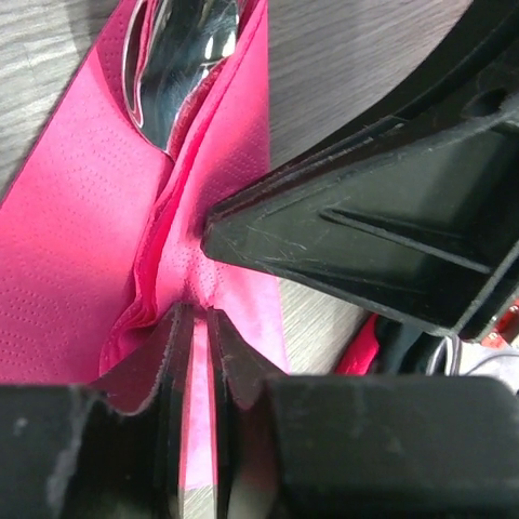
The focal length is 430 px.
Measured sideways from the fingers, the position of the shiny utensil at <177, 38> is 0.004 metres to the left.
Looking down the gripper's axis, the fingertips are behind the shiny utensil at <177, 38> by 0.031 metres.
